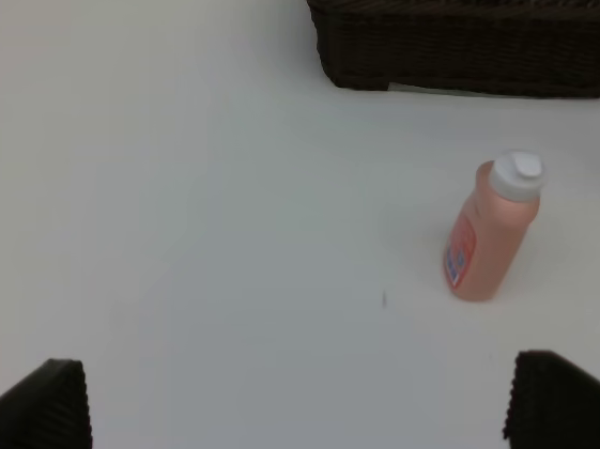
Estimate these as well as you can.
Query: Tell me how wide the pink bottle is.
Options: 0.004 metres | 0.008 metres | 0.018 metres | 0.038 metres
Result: 0.038 metres
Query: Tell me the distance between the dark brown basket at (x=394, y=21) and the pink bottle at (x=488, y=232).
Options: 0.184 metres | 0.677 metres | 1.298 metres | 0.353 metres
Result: 0.184 metres
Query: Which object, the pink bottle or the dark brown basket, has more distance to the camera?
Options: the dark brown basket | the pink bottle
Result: the dark brown basket
